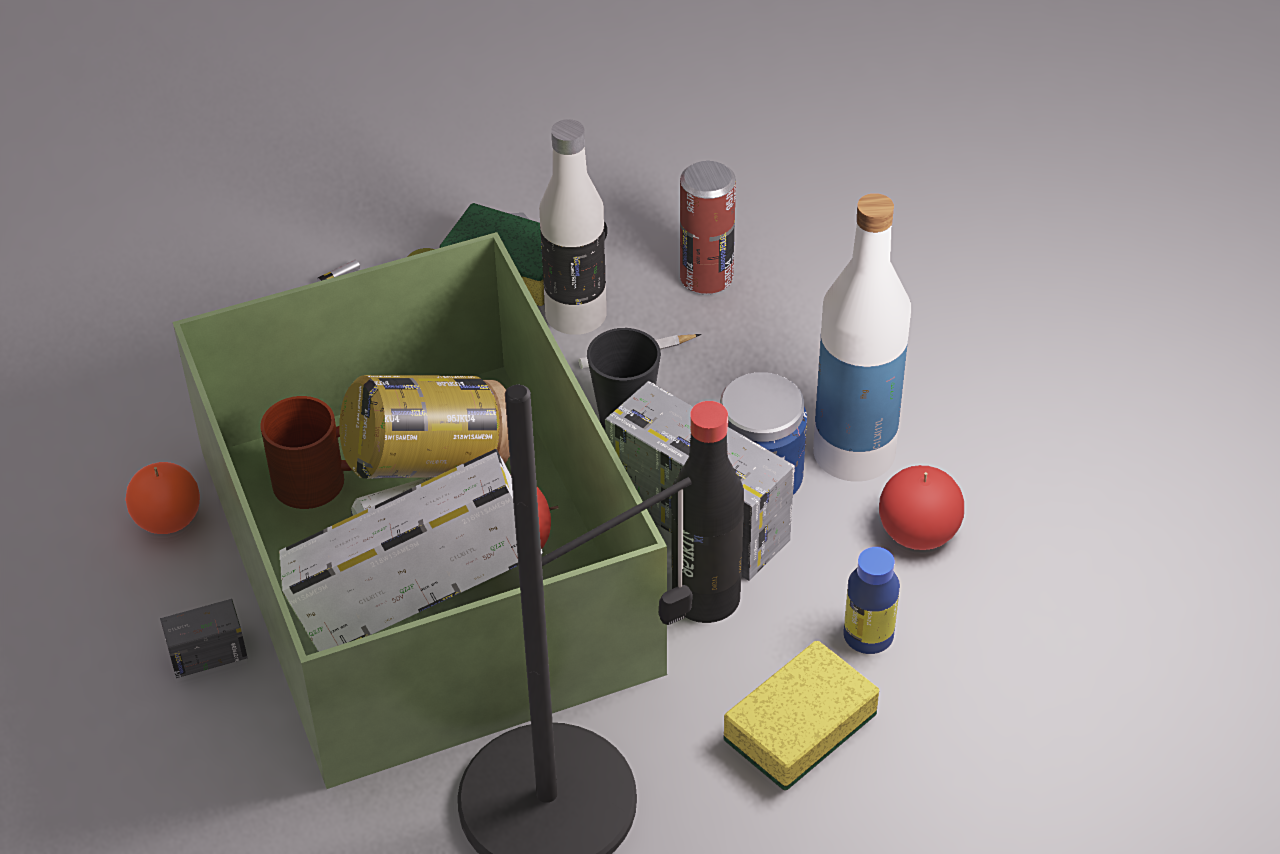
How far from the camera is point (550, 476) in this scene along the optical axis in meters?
2.059

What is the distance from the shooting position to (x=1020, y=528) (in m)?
2.015

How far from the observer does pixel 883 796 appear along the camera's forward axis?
5.982ft

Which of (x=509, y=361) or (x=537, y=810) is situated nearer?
(x=537, y=810)

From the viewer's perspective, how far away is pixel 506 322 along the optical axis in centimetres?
208.6

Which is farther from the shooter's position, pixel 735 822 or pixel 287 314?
pixel 287 314

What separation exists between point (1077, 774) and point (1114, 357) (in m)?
0.486

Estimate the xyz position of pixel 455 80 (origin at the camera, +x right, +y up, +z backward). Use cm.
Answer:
(-20.1, 37.8, -245.8)

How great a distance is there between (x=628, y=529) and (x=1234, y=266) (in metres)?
0.750

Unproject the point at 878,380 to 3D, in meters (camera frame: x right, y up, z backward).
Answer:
(0.207, 0.040, -1.960)

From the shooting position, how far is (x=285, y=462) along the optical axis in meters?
1.992

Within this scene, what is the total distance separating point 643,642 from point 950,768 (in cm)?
27.1

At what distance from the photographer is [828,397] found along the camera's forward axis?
199.5 centimetres

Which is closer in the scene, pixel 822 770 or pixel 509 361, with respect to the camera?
pixel 822 770

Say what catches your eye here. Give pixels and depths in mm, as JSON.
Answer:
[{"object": "box", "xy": [403, 554], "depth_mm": 1783}, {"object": "bottle", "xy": [872, 602], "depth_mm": 1871}]

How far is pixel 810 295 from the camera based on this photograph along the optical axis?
7.290 ft

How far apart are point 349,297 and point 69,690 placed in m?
0.420

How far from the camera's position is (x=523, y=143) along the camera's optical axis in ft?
7.824
